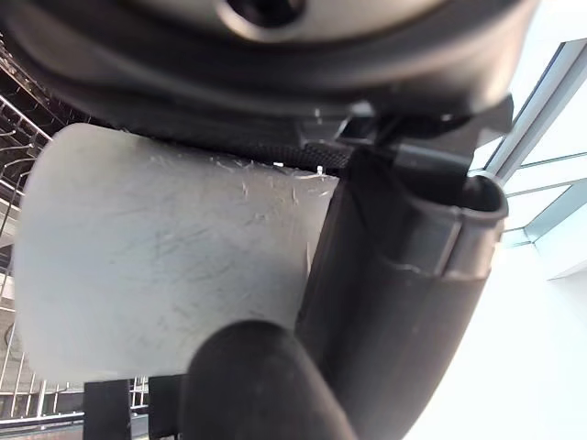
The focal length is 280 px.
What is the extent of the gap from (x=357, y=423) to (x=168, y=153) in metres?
0.083

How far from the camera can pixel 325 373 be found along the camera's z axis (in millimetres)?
62

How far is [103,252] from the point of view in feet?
0.231

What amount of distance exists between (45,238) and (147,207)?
24 millimetres

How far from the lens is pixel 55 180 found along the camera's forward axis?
70 millimetres

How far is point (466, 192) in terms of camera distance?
0.056 metres

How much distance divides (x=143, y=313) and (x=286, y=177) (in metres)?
0.055

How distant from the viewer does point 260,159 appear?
86mm

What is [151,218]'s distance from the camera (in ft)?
0.242

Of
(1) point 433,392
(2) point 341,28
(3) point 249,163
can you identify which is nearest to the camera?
(2) point 341,28

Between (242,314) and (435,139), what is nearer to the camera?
(435,139)

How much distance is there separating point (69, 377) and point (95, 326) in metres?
0.016

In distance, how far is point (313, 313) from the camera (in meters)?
0.065

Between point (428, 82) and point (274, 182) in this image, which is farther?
point (274, 182)

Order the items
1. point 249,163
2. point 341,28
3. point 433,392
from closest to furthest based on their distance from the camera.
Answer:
point 341,28, point 433,392, point 249,163

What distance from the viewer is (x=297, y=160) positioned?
0.087 m

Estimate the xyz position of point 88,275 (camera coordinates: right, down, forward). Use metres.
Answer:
(-0.054, 0.011, 0.069)

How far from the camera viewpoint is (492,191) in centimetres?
5.6

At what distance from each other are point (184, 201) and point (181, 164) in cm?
1.1

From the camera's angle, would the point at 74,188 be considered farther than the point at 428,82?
Yes

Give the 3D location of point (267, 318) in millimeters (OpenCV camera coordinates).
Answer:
(-11, 24, 78)

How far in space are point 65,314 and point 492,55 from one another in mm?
105

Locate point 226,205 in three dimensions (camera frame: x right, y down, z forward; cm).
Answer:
(-2.3, -0.7, 8.0)
